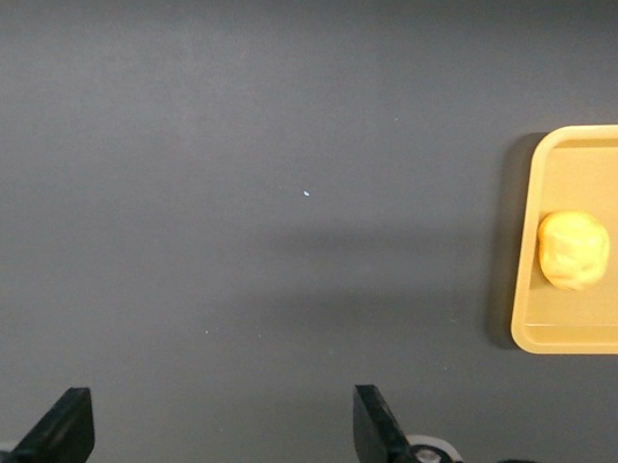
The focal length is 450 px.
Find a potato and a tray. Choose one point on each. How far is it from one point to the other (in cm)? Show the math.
Potato: at (572, 251), depth ~ 47.7 cm
Tray: at (526, 310), depth ~ 52.4 cm
Offset in the image plane ~ 7.3 cm
Depth offset = 52.4 - 47.7 = 4.7 cm
Straight-line distance = sqrt(offset in the image plane**2 + depth offset**2) = sqrt(7.3**2 + 4.7**2) = 8.7 cm
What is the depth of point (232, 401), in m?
0.595
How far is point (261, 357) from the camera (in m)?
0.578
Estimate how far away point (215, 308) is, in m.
0.564
